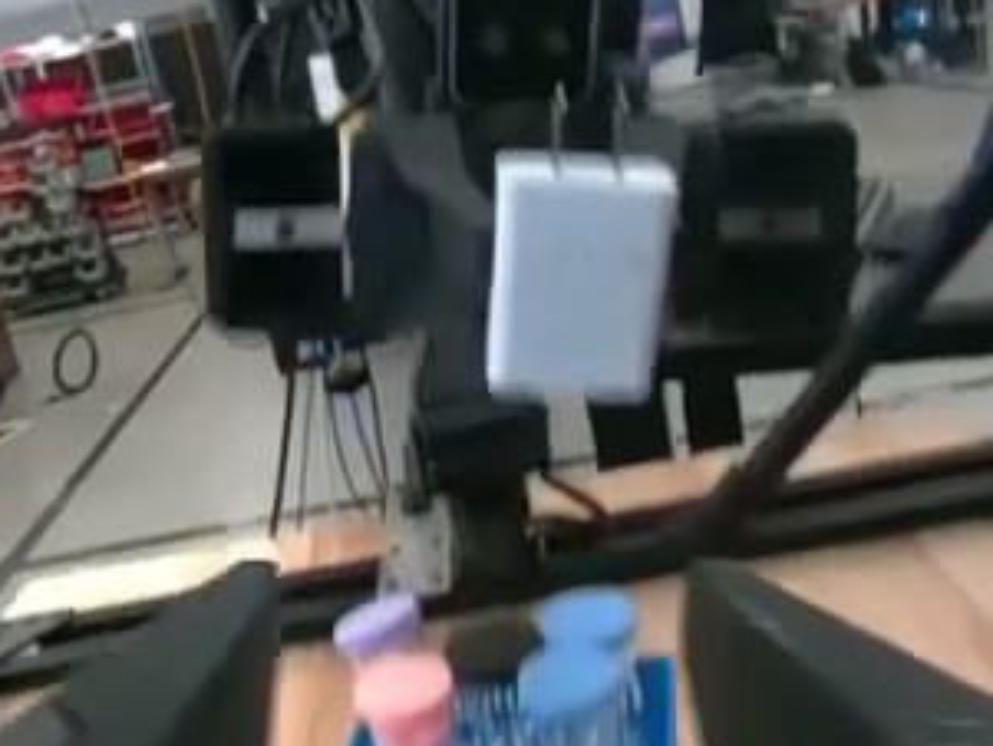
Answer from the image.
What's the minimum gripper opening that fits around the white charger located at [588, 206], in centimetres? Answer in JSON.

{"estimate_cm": 3.6}

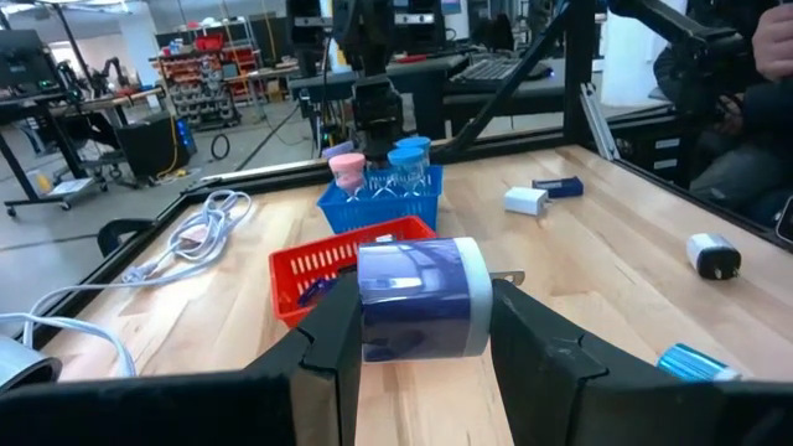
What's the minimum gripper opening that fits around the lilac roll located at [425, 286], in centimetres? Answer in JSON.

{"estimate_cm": 3.2}

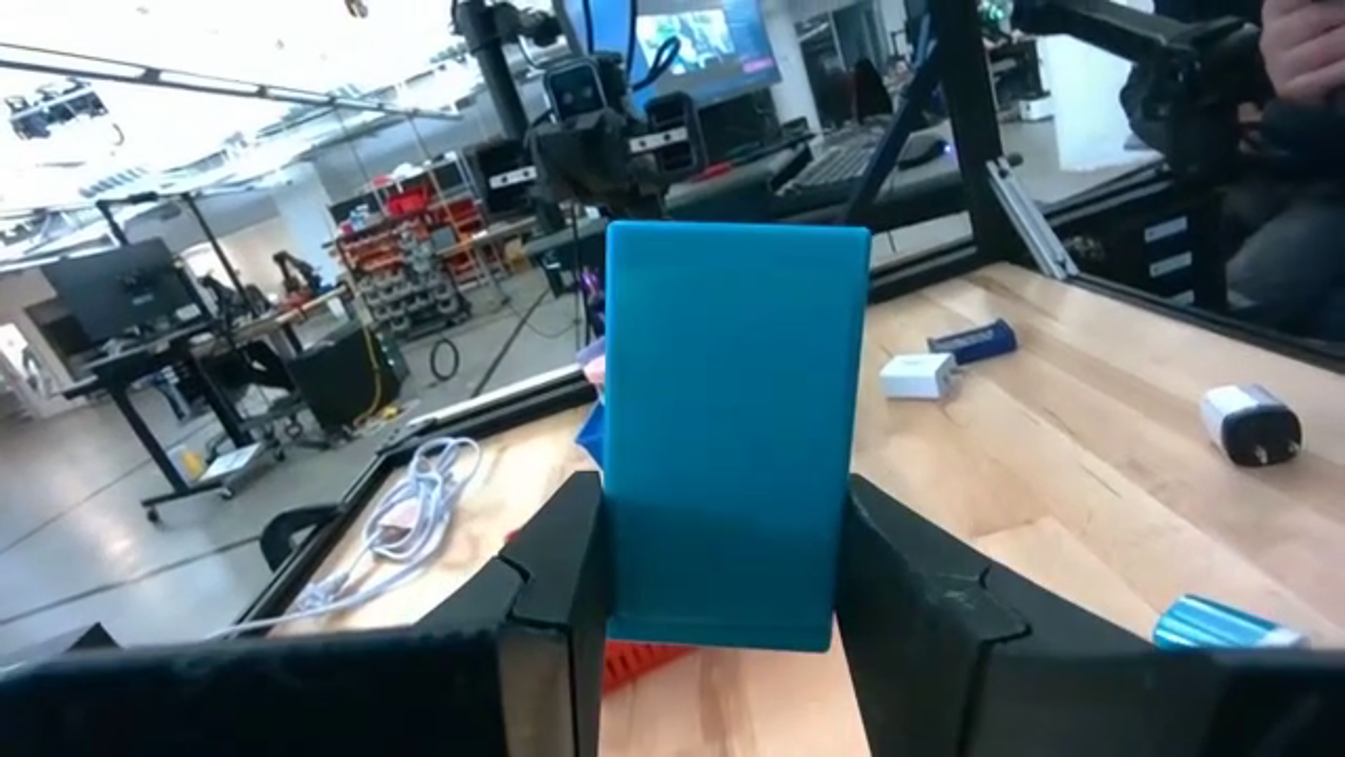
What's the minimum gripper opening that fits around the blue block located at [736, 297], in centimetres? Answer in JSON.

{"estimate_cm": 3.2}

